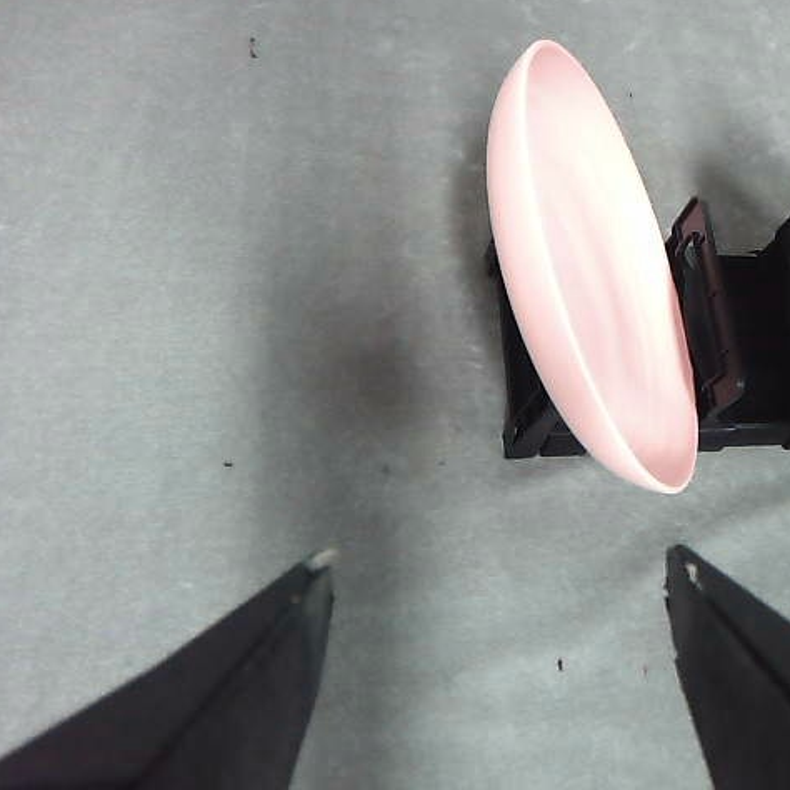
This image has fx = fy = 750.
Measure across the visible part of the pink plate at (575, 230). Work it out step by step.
Physical span: about 16.8 cm
Opposite edges: (526, 52), (645, 487)
Span in the image = sqrt((645 - 526)^2 + (487 - 52)^2) = 451 px
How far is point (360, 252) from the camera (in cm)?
41.6
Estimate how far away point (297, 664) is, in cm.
10.4
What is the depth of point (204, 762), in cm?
8.0
